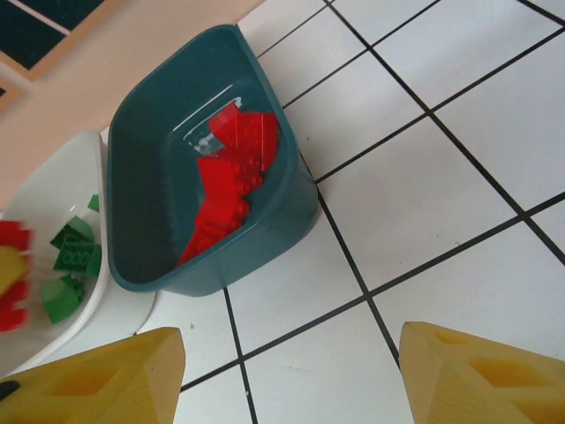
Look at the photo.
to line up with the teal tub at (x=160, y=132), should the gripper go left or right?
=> Left
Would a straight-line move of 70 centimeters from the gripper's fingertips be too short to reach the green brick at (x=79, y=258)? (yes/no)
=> No
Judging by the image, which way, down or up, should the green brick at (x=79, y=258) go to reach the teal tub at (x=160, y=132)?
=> Up
